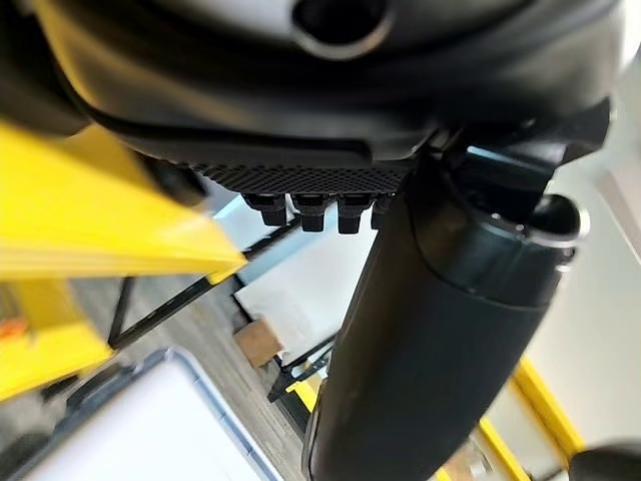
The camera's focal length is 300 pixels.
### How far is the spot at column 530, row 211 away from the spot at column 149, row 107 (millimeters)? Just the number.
73

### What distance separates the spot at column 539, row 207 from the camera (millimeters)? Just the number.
61

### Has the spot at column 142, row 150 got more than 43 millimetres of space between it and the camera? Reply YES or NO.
YES

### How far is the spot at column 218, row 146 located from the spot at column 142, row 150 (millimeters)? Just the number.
16

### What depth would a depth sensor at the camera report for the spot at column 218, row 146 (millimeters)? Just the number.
61

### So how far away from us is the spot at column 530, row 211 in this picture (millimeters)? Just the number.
59

